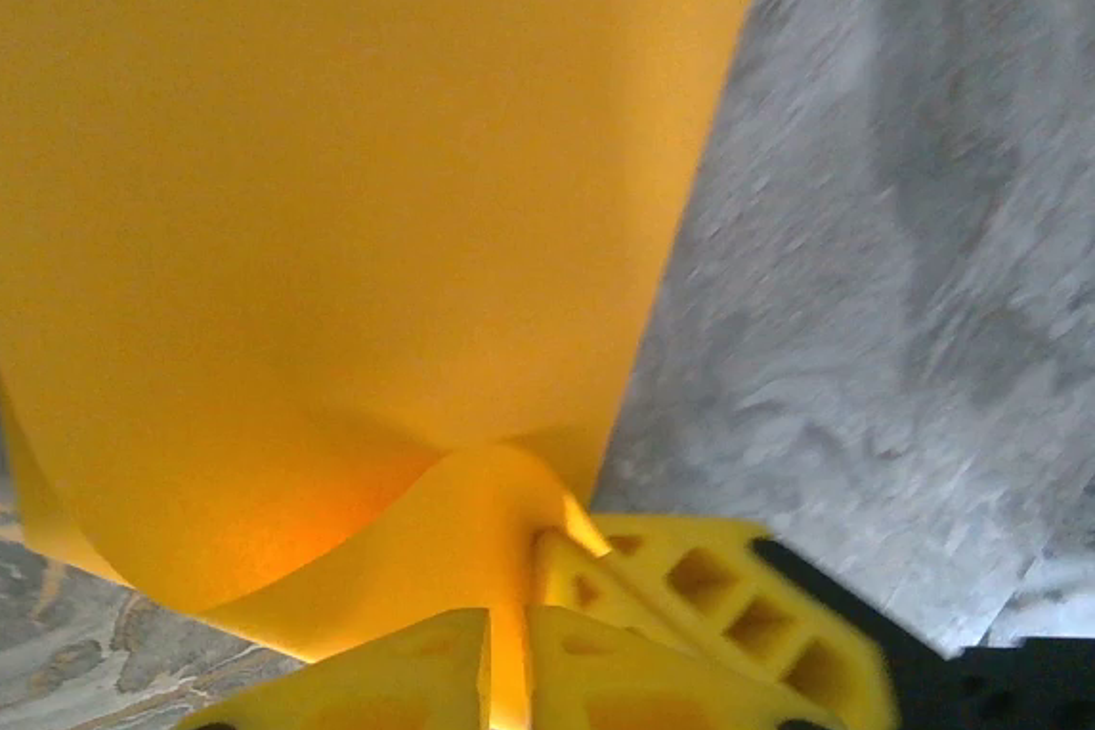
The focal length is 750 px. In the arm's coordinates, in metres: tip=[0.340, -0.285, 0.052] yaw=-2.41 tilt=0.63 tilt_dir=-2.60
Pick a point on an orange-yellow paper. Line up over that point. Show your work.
Orange-yellow paper: at (320, 184)
Spot straight below the gripper: (372, 495)
Gap right in the picture ≈ -0.003 m
Gap up in the picture ≈ 0.051 m
Picture right, in the arm's axes = (cos(yaw), sin(yaw)) = (cos(-2.41), sin(-2.41)) = (-0.744, -0.668)
Picture up, in the arm's axes = (-sin(yaw), cos(yaw)) = (0.668, -0.744)
Move = gap right × picture right + gap up × picture up = -0.003 × (-0.744, -0.668) + 0.051 × (0.668, -0.744) = (0.036, -0.036) m
Target = tip + move = (0.340, -0.285) + (0.036, -0.036) = (0.376, -0.321) m
Distance to move = √(0.036² + (-0.036)²) = 0.051 m
Lined up to begin with (within 0.02 m)? 0.051 ≥ 0.02, so no
